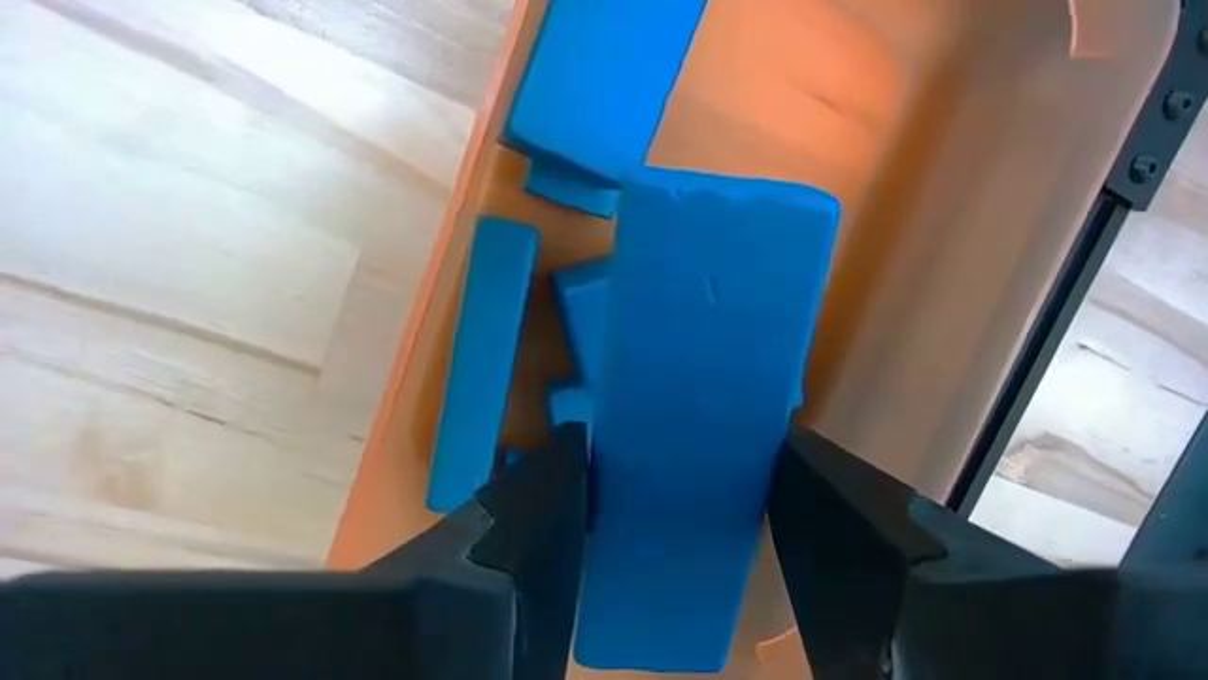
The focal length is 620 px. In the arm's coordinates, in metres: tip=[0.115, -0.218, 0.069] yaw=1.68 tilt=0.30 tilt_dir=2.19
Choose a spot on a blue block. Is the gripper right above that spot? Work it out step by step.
Blue block: at (693, 405)
Going straight down, the gripper lands at: (669, 447)
Error right in the image ~ -0.003 m
Error up in the image ~ 0.013 m
Image right, in the arm's axes = (cos(yaw), sin(yaw)) = (cos(1.68), sin(1.68)) = (-0.109, 0.994)
Image up, in the arm's axes = (-sin(yaw), cos(yaw)) = (-0.994, -0.109)
Move = error right * image right + error up * image up = -0.003 * (-0.109, 0.994) + 0.013 * (-0.994, -0.109) = (-0.013, -0.004) m
Target = tip + move = (0.115, -0.218) + (-0.013, -0.004) = (0.102, -0.222) m
Distance to move = sqrt((-0.013)**2 + (-0.004)**2) = 0.014 m
Lined up (within 0.02 m)? 0.014 < 0.02, so yes
